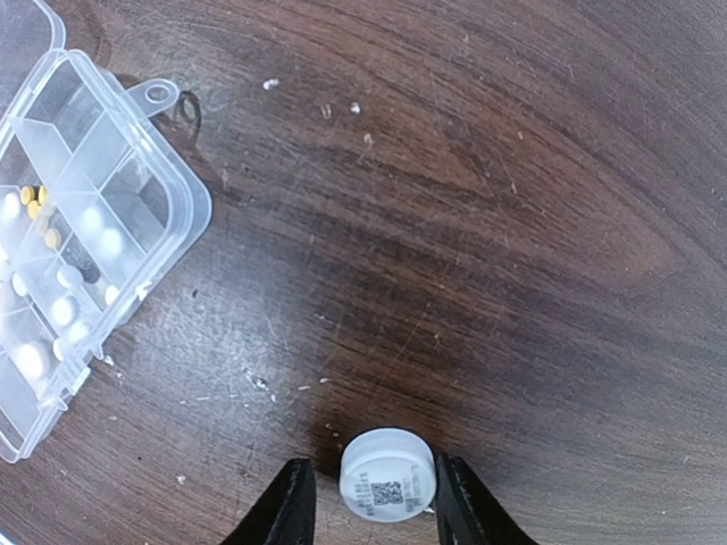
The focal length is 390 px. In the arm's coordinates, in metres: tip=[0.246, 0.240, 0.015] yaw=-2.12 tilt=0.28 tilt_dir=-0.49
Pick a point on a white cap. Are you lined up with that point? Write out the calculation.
White cap: pixel (387, 485)
Going straight down, the gripper lands at: (375, 476)
Offset right in the picture ≈ 0.003 m
Offset up in the picture ≈ 0.002 m
Picture right, in the arm's axes = (cos(yaw), sin(yaw)) = (cos(-2.12), sin(-2.12)) = (-0.522, -0.853)
Picture up, in the arm's axes = (-sin(yaw), cos(yaw)) = (0.853, -0.522)
Move = offset right × picture right + offset up × picture up = 0.003 × (-0.522, -0.853) + 0.002 × (0.853, -0.522) = (0.000, -0.004) m
Goal = tip + move = (0.246, 0.240) + (0.000, -0.004) = (0.246, 0.236) m
Length of the move = √(0.000² + (-0.004)²) = 0.004 m
Lined up (within 0.02 m)? 0.004 < 0.02, so yes
